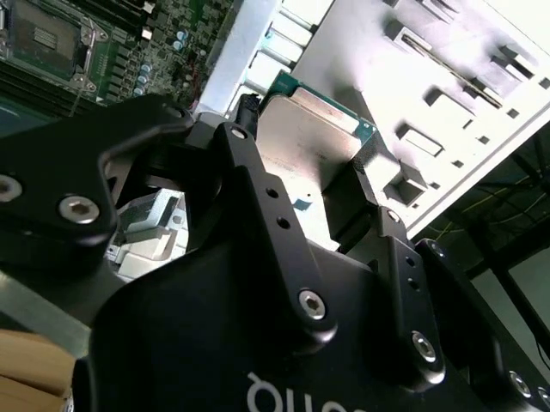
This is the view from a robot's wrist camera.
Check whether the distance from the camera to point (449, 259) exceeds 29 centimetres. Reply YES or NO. NO
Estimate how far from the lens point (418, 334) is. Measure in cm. 7.7 centimetres
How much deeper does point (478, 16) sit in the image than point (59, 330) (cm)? 25.7 centimetres
